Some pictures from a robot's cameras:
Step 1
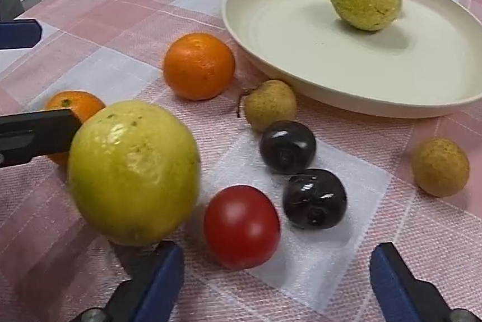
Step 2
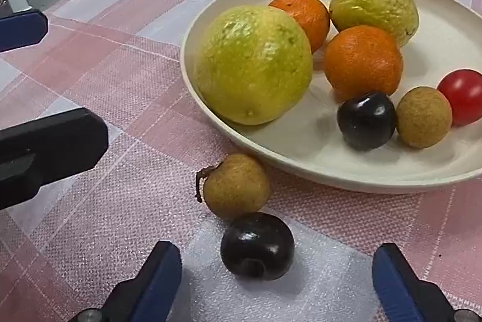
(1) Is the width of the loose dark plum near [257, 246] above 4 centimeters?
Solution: no
